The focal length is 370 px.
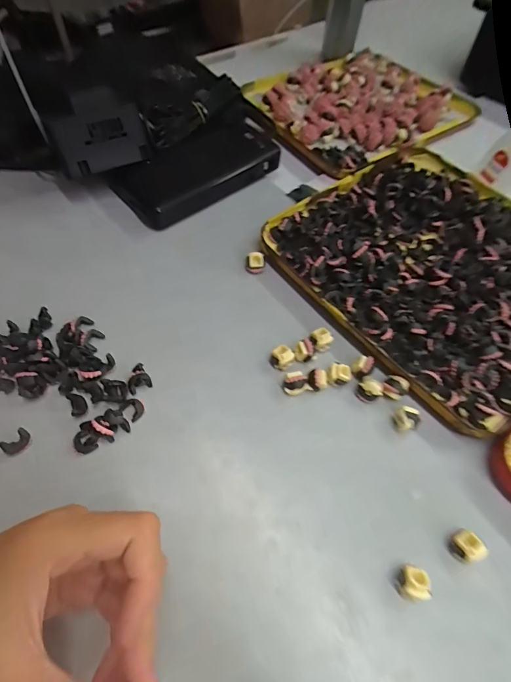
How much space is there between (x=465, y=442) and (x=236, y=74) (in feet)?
2.051

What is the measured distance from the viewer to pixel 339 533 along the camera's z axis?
218 millimetres

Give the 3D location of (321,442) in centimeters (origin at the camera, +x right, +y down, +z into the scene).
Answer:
(4.4, 6.8, 24.5)

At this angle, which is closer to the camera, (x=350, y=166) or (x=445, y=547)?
(x=445, y=547)

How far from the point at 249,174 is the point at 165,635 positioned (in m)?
0.364

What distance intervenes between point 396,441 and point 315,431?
0.056m

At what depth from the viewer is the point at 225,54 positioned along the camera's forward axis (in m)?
0.543

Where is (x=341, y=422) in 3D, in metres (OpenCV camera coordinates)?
(0.059, 0.056, 0.252)

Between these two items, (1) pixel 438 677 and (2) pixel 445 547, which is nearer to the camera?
(1) pixel 438 677

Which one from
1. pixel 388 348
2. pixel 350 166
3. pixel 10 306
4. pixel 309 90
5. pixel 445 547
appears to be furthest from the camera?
pixel 309 90

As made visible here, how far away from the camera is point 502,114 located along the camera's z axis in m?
0.505

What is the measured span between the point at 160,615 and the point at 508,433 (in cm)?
23.4

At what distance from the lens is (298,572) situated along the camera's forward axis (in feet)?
0.677

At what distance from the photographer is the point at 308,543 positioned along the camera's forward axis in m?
0.214

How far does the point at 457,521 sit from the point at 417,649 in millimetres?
73

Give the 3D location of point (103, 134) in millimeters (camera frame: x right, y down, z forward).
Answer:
(-129, -176, 312)

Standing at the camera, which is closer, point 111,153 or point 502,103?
point 111,153

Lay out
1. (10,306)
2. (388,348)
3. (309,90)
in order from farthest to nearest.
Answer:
(309,90) → (10,306) → (388,348)

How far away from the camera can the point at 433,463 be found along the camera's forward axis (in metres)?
0.244

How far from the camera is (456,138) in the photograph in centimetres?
52.1

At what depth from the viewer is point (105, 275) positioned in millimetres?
310

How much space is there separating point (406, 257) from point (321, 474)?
0.661ft

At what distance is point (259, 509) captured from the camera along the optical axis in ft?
0.726
